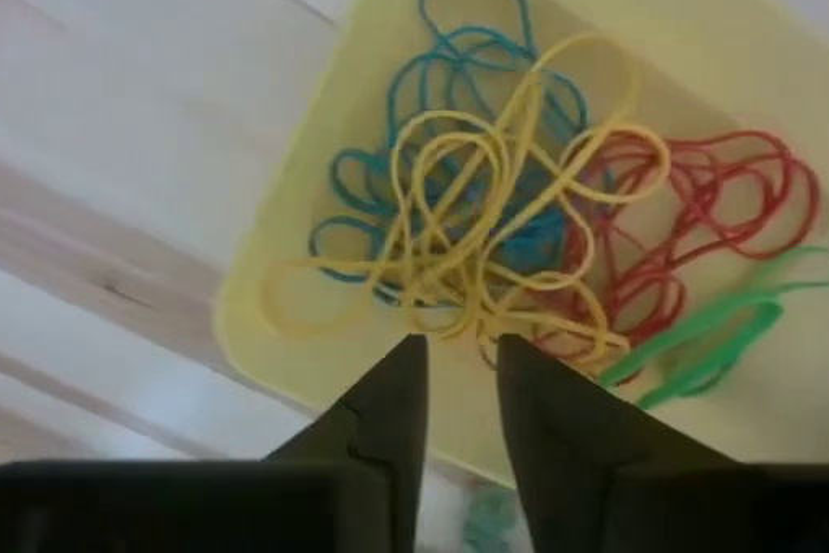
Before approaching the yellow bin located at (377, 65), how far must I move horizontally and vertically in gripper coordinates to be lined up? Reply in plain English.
The alignment correction needed for the yellow bin located at (377, 65) in gripper coordinates is 2.2 centimetres left and 5.6 centimetres up.
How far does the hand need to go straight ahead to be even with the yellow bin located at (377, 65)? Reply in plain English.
Projected onto the approach axis, the distance from the fingertips to the yellow bin located at (377, 65) comes to 8.0 centimetres.
